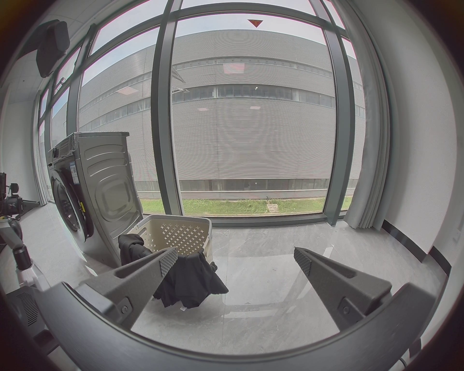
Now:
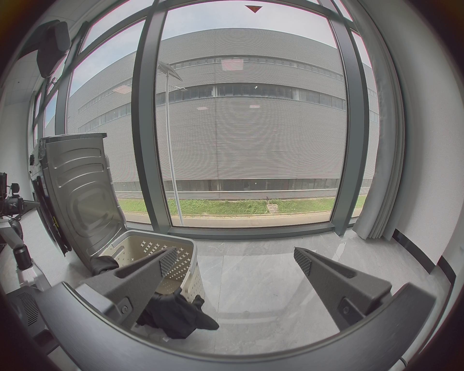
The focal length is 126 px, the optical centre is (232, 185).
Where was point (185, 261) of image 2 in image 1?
[199, 239]
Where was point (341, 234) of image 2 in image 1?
[333, 224]
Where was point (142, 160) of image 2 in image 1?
[160, 157]
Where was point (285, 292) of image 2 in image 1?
[282, 268]
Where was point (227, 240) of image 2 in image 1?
[231, 228]
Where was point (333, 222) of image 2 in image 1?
[326, 213]
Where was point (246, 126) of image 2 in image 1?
[248, 130]
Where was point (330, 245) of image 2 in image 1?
[323, 232]
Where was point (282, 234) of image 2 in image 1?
[279, 223]
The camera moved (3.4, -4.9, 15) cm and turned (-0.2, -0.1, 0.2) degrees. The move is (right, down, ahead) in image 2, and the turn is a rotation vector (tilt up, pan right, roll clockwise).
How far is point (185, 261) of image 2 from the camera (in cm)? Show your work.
Same point in image 1: (199, 239)
Lens distortion: too large to triangulate
Estimated depth ≈ 47.2 cm
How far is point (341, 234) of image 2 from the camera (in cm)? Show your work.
Same point in image 1: (333, 224)
Lens distortion: too large to triangulate
Estimated depth ≈ 81.0 cm
